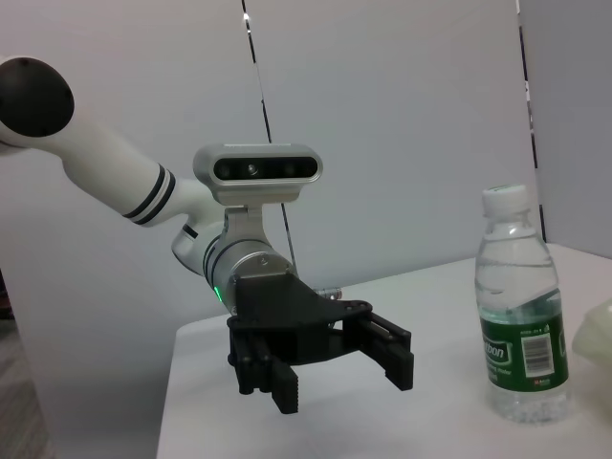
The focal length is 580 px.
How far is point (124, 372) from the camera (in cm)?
86.6
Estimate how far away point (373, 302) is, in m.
0.790
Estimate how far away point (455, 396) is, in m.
0.504
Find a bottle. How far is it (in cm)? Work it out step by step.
Pixel: (521, 316)
Edges: (504, 186), (534, 423)
Apparent span = sqrt((534 - 504)^2 + (423 - 186)^2) = 239 px
Physical span: about 17.9 cm
Distance from the camera = focal length * physical span / apparent span = 580 * 17.9 / 239 = 43.4 cm
